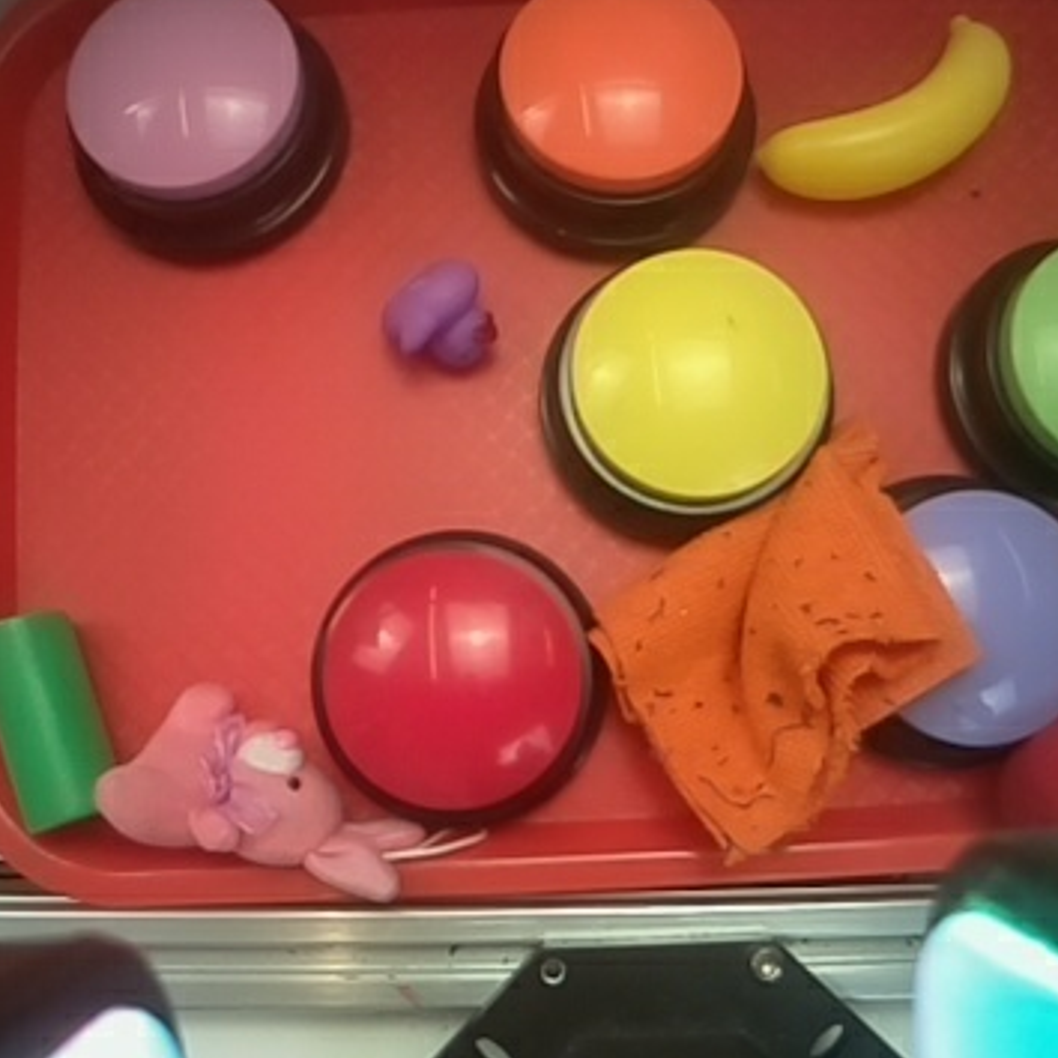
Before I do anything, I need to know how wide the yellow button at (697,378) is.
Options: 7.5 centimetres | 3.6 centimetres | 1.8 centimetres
7.5 centimetres
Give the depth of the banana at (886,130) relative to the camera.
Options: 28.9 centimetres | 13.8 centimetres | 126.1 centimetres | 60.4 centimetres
28.9 centimetres
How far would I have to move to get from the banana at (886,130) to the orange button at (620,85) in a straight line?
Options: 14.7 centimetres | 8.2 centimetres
8.2 centimetres
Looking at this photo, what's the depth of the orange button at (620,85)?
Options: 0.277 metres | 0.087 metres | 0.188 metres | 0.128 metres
0.277 metres
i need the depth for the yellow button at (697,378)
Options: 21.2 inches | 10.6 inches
10.6 inches
